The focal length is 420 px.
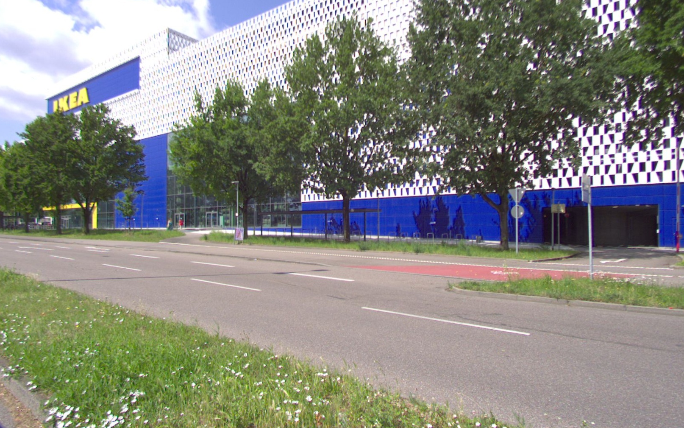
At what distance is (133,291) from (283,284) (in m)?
3.84

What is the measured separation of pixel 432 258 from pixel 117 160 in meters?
41.5

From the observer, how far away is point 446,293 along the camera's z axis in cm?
1066

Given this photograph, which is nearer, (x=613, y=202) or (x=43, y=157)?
(x=613, y=202)

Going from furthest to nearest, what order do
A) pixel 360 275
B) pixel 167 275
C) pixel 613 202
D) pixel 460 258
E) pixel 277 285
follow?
1. pixel 613 202
2. pixel 460 258
3. pixel 360 275
4. pixel 167 275
5. pixel 277 285

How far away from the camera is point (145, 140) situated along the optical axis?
71712 millimetres

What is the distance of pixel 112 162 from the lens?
52.2 m

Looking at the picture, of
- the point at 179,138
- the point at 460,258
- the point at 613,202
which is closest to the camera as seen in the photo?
the point at 460,258

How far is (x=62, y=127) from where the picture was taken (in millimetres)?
47779

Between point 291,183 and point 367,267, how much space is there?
59.3 ft

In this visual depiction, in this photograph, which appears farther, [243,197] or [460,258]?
[243,197]

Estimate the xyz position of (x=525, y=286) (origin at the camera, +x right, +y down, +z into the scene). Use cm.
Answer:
(461, 179, 1078)

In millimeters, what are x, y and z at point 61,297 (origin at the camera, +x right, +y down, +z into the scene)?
(-4795, 1396, 7045)

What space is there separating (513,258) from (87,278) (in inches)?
660

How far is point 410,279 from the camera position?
13634mm

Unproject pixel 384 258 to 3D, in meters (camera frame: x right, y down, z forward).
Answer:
(2.06, 2.13, 20.76)

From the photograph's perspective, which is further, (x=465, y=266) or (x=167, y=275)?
(x=465, y=266)

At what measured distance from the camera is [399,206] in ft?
142

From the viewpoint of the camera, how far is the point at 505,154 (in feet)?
80.7

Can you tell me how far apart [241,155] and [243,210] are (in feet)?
24.1

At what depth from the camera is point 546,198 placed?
117ft

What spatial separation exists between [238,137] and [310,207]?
58.6 feet

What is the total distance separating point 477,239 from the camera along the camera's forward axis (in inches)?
1305
